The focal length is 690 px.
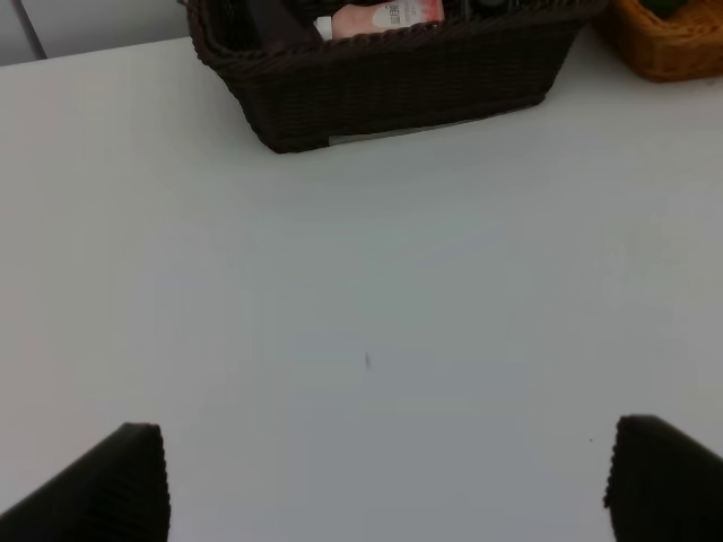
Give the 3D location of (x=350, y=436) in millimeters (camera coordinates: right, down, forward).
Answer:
(-5, 94, 380)

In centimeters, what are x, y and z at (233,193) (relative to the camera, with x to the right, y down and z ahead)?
(-9.4, -5.5, 51.0)

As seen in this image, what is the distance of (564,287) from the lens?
436 millimetres

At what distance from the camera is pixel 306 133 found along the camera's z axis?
0.510m

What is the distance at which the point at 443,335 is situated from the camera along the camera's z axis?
41.8 cm

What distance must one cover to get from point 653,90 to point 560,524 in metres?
0.369

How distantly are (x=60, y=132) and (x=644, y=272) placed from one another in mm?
459

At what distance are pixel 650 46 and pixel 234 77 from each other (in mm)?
317

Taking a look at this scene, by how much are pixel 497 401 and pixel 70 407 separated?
0.247 m

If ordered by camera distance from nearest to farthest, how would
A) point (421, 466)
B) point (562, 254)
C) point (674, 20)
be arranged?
1. point (421, 466)
2. point (562, 254)
3. point (674, 20)

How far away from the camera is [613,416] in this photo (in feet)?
1.243

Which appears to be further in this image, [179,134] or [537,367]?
[179,134]

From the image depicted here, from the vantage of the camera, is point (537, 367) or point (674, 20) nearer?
point (537, 367)

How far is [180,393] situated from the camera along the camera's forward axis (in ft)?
1.327

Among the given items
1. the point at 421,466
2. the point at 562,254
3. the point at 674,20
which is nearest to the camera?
the point at 421,466

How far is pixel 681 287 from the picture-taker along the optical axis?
1.414 ft

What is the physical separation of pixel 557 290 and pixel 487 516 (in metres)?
0.153

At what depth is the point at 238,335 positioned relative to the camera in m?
0.428

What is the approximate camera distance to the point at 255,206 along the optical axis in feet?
1.639

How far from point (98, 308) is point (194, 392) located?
0.318ft

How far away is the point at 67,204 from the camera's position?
1.684 ft

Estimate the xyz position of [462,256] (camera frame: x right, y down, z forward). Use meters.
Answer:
(0.068, -0.007, 0.457)

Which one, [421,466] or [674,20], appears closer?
[421,466]
